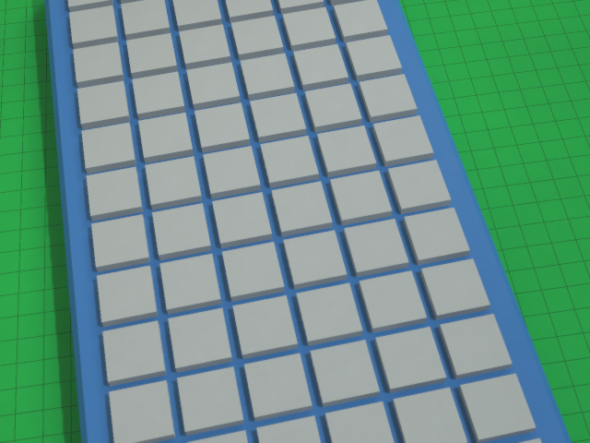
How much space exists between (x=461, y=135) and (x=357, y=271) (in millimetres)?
78

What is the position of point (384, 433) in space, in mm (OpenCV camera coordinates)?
(24, 57, 246)

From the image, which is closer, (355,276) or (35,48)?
(355,276)

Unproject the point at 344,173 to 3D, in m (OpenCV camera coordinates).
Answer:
(0.016, -0.015, 0.297)

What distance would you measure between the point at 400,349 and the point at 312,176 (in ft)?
0.217

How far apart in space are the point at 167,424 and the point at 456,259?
9.9cm

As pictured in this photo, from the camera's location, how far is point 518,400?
250 mm

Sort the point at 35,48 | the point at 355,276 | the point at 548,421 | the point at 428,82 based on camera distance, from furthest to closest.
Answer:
the point at 35,48
the point at 428,82
the point at 355,276
the point at 548,421

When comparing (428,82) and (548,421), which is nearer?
(548,421)

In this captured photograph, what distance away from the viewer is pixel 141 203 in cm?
29.2

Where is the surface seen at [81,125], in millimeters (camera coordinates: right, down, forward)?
(-71, -32, 309)

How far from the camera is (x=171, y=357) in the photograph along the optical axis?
0.263 metres

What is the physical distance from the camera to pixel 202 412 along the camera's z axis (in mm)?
251

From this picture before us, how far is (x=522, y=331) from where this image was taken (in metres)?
0.265

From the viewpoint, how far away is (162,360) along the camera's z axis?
26.0 centimetres

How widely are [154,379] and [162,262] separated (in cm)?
3.8

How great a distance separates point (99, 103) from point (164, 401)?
11.2cm

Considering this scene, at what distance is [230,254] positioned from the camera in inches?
10.96

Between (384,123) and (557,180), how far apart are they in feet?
0.204

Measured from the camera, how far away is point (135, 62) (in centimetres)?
32.3

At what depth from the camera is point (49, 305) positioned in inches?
11.41

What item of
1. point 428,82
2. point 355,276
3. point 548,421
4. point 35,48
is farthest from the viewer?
point 35,48
